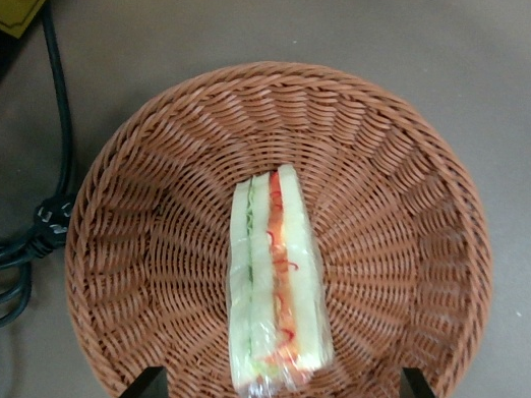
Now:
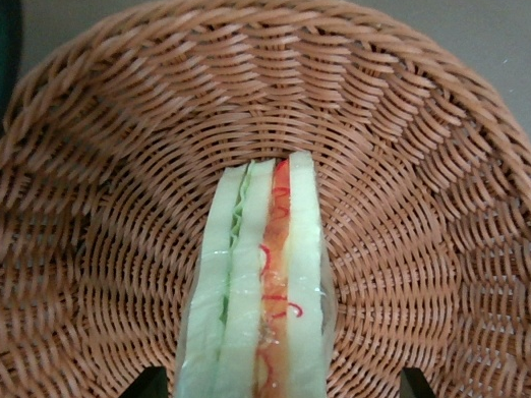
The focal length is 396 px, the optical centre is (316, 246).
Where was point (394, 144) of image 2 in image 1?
[352, 146]
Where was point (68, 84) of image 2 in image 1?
[129, 149]
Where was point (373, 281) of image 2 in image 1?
[352, 245]
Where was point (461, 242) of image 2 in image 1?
[412, 208]
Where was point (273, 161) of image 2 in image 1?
[268, 173]
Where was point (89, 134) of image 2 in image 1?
[143, 177]
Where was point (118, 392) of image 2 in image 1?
[187, 352]
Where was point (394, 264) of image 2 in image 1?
[365, 231]
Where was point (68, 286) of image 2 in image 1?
[143, 283]
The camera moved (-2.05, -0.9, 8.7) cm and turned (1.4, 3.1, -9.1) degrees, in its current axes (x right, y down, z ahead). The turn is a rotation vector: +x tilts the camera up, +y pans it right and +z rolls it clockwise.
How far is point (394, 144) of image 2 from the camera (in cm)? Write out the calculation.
Match in image 1: (352, 146)
Lens distortion: small
Without the rotation = (352, 146) rotated by (-1.4, -3.1, 9.1) degrees = (345, 162)
Shift in x = 345 − 394 = -49 px
Pixels from centre = 345 − 316 = 29 px
Depth = (focal length × move right − pixels from centre × move ahead) / shift = (396 × (-2.05) − 29 × 8.7) / (-49) = (-811.8 − 252.3) / (-49) = -1064.1 / (-49) = 21.7 cm
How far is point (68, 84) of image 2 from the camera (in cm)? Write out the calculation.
Match in image 1: (129, 149)
Lens distortion: small
Without the rotation = (129, 149) rotated by (-1.4, -3.1, 9.1) degrees = (121, 126)
Shift in x = 121 − 68 = 53 px
Pixels from centre = 121 − 316 = -195 px
Depth = (focal length × move right − pixels from centre × move ahead) / shift = (396 × (-2.05) − (-195) × 8.7) / 53 = (-811.8 − (-1696.5)) / 53 = 884.7 / 53 = 16.7 cm
